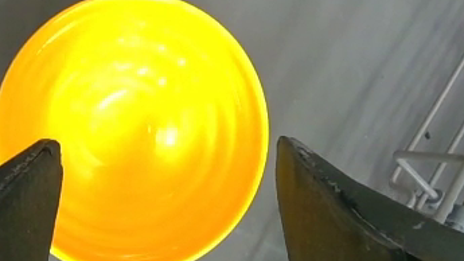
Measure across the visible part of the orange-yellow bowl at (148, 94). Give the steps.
Actual span ≈ 12.3 cm
Edges: (59, 13), (210, 249)
Apparent span = √((210 − 59)² + (249 − 13)²) = 280 px
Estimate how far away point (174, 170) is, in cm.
26.5
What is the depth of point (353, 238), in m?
0.085
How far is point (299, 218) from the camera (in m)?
0.122
